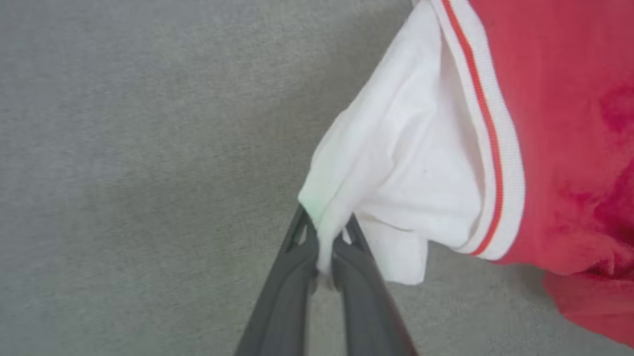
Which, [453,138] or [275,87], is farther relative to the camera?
[275,87]

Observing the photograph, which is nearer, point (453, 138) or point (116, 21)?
point (453, 138)

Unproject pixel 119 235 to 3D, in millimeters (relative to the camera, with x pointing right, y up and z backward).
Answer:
(-124, -36, -193)

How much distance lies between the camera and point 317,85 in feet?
0.679

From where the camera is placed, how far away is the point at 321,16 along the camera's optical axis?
0.216 meters

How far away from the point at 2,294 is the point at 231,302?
147 millimetres

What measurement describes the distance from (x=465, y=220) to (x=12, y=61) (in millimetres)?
312

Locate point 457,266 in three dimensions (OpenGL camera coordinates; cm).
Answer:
(9.4, -5.9, -20.0)

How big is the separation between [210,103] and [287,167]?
70 mm

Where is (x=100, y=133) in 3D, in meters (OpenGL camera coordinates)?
(-0.145, 0.030, -0.201)

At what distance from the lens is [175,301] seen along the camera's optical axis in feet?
0.627

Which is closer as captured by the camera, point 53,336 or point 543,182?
point 543,182

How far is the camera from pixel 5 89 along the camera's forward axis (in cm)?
20.6

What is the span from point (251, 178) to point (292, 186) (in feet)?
0.089

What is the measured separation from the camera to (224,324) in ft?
0.628

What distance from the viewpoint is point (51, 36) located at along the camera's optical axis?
211 millimetres

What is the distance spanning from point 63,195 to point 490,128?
248 mm

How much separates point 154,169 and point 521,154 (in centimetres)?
20.5

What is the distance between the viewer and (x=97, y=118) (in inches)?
7.96

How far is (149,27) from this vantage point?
21.2cm

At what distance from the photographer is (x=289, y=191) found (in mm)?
197
